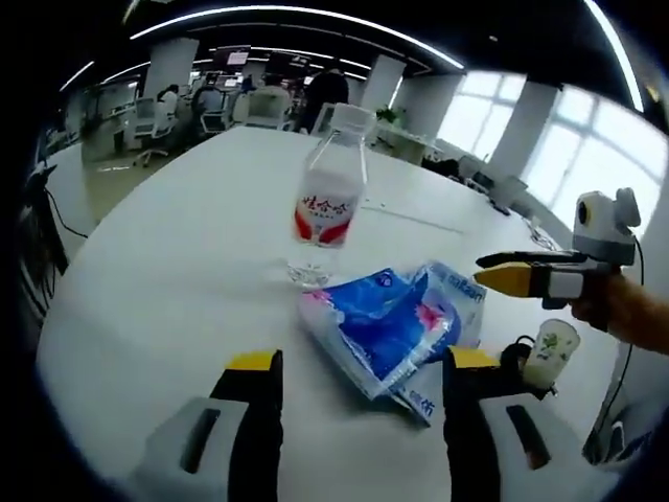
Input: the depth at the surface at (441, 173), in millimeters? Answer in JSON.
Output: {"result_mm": 2359}
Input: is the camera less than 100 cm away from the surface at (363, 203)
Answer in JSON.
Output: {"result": true}
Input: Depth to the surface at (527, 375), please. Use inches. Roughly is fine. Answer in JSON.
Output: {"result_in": 7}
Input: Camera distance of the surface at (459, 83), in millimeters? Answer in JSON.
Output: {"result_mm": 3071}
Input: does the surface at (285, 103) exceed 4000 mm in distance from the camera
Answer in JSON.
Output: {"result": false}
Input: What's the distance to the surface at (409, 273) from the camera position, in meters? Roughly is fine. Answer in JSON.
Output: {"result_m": 0.30}
